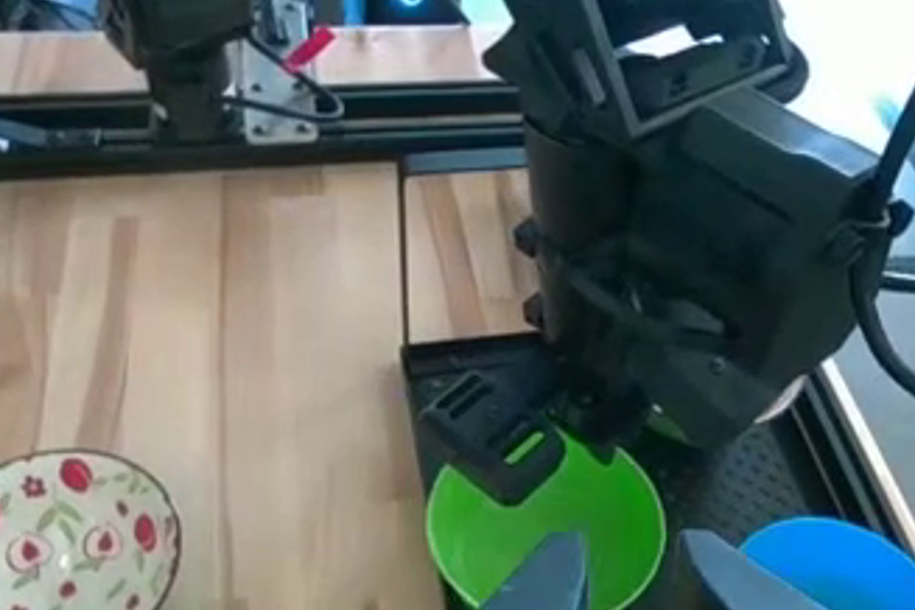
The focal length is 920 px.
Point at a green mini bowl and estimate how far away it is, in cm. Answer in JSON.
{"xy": [597, 499], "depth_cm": 48.9}
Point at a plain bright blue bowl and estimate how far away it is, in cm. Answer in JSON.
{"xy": [838, 561], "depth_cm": 45.9}
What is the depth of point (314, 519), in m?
0.497
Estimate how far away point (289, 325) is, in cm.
58.1
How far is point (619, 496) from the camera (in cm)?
48.1
